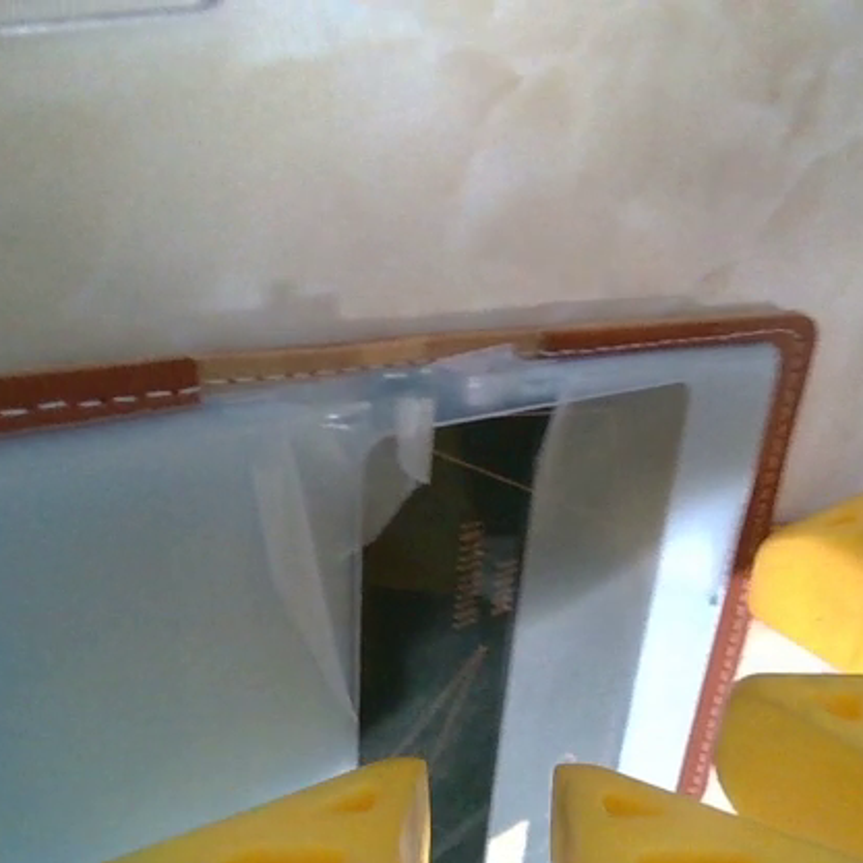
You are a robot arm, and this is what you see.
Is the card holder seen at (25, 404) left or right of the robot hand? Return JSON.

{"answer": "left"}

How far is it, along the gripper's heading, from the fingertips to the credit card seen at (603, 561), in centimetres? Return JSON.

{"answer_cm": 4.3}

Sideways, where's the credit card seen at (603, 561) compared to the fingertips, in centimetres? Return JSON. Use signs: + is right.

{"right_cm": 1.8}

